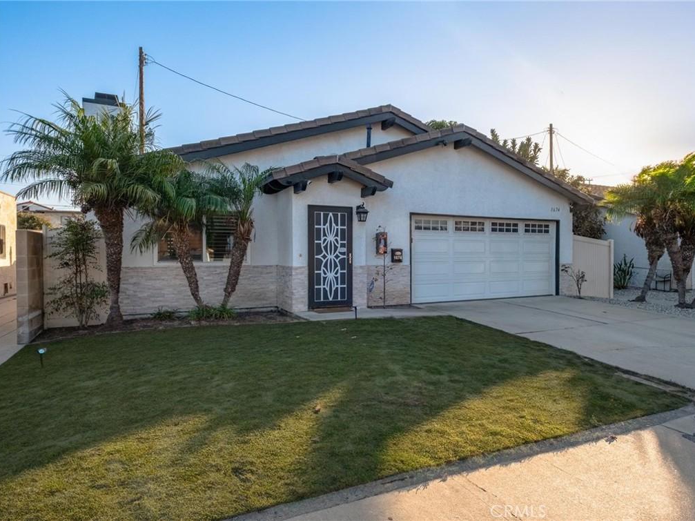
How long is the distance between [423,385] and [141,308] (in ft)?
24.7

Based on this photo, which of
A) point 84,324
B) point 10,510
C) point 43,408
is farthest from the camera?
point 84,324

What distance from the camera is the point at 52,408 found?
181 inches

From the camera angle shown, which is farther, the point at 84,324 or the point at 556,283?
the point at 556,283

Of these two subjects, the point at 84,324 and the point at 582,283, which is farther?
the point at 582,283

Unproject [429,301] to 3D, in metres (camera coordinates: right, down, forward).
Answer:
(2.37, 1.17, 12.26)

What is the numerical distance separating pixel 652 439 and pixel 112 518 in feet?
14.7

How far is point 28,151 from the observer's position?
25.5 ft

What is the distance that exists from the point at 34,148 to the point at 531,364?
9.25 m

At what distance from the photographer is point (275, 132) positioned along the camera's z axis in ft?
37.5

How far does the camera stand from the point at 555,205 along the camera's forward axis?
45.9ft

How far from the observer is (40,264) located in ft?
28.5

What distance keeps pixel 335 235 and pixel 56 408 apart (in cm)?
692

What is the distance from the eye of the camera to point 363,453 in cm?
349

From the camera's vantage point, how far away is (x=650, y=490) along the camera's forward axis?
123 inches

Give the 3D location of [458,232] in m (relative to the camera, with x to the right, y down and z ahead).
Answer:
(3.30, -0.82, 12.62)

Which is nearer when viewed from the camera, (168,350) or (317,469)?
(317,469)

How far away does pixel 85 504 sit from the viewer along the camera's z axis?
9.17 ft

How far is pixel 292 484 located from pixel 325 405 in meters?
1.50

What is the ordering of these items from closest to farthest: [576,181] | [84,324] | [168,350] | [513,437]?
1. [513,437]
2. [168,350]
3. [84,324]
4. [576,181]

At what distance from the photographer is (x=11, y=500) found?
9.33ft

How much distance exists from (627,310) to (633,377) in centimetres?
670

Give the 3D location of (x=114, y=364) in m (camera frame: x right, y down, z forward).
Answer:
(-3.41, 1.53, 6.25)
